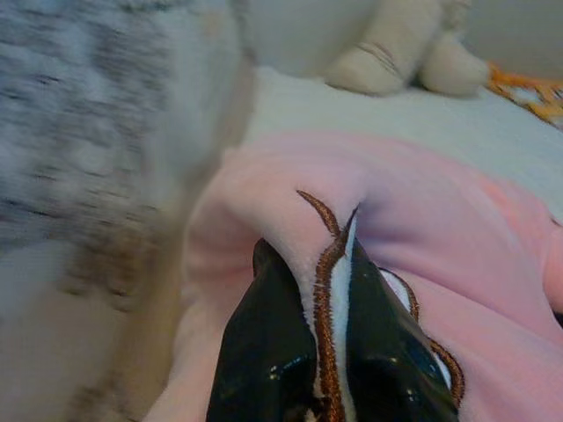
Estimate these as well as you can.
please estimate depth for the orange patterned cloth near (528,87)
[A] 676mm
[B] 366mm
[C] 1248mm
[C] 1248mm
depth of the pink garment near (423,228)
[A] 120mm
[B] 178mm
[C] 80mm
[A] 120mm
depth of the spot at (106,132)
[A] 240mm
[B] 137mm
[A] 240mm
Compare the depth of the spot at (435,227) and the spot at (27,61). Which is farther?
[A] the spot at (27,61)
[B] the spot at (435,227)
[A] the spot at (27,61)
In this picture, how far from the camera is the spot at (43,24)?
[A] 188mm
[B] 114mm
[A] 188mm
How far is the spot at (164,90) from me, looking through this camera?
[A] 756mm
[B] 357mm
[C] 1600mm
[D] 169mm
[B] 357mm
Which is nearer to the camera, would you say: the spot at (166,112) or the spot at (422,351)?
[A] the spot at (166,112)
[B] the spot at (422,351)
[B] the spot at (422,351)
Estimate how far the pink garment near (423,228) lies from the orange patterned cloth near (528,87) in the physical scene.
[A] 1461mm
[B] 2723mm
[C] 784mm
[A] 1461mm
